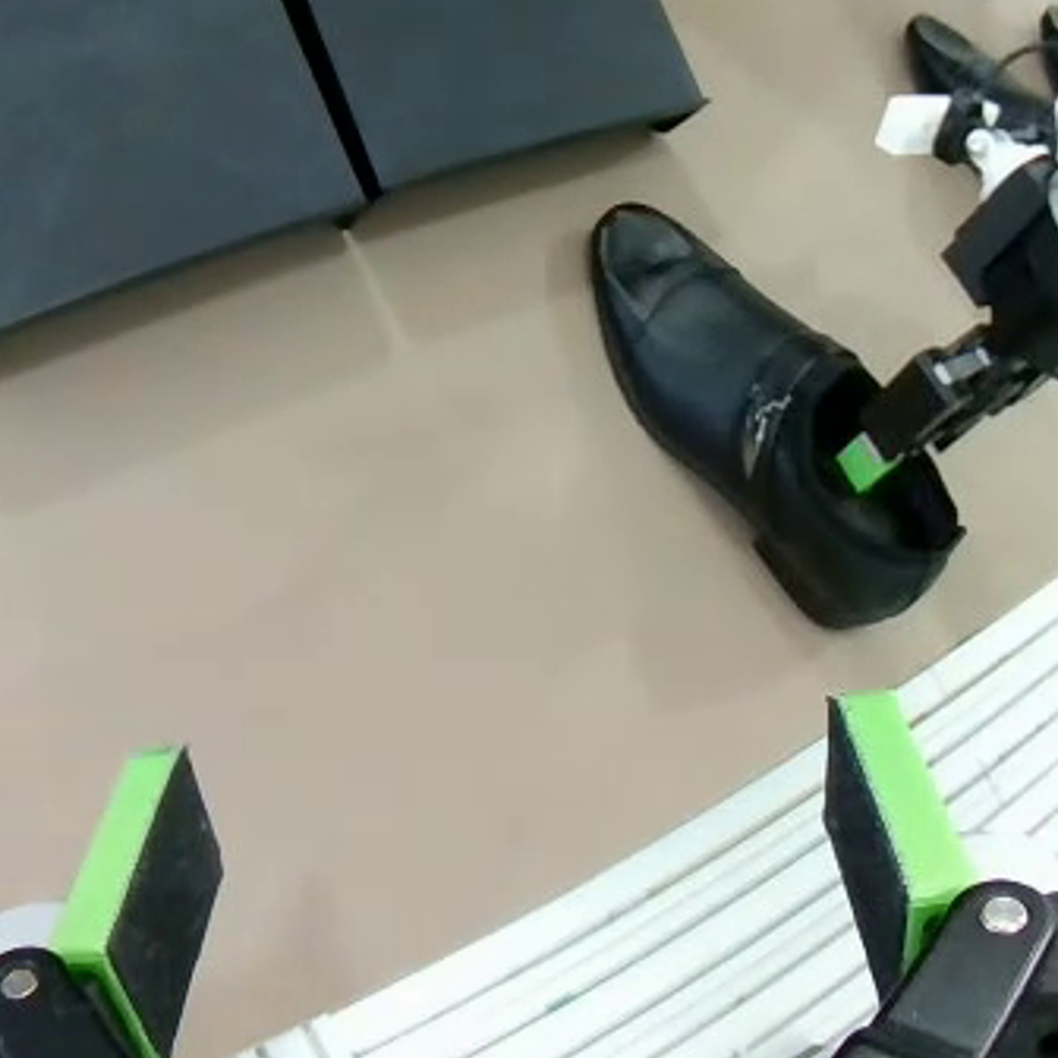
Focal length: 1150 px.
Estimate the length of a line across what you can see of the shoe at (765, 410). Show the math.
True size ≈ 26.7 cm
Endpoints: (602, 221), (921, 591)
Size in pixels = √((921 - 602)² + (591 - 221)²) = 489 px
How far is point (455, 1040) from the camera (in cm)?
59.9
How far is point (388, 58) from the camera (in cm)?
57.8
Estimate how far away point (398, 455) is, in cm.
58.1
